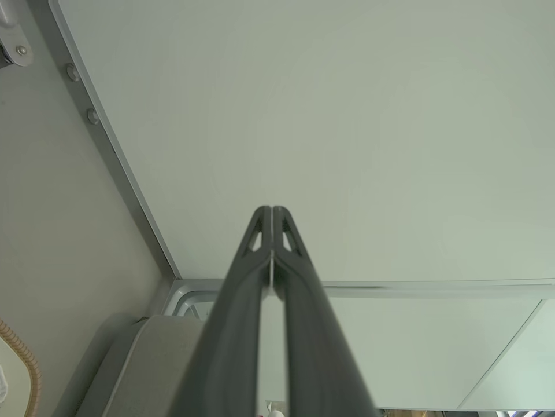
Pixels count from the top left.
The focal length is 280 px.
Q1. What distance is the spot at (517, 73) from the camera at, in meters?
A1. I'd estimate 0.480 m.

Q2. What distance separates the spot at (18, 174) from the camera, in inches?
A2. It's about 18.5 in away.

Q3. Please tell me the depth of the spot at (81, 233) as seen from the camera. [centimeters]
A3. 61.7 cm.

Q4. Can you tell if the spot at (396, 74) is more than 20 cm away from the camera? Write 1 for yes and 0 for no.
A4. 1

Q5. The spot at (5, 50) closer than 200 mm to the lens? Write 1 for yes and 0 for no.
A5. 0

